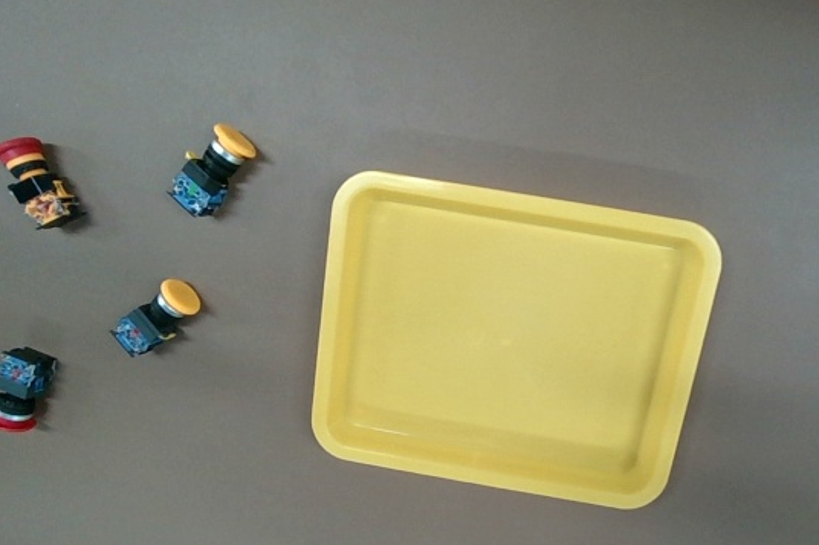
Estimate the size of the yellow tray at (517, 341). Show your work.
True span ≈ 33.4 cm
Edge pixels: (323, 310), (696, 372)
Apparent span = √((696 - 323)² + (372 - 310)²) = 378 px
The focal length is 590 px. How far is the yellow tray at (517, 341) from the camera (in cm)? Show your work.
Distance from the camera = focal length · true span / apparent span = 590 · 33.4 / 378 = 52.1 cm
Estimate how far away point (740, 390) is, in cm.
54.3
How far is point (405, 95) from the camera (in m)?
0.510
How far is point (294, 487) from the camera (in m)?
0.602
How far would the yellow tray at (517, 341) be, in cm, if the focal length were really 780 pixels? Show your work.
Distance from the camera = focal length · true span / apparent span = 780 · 33.4 / 378 = 68.9 cm
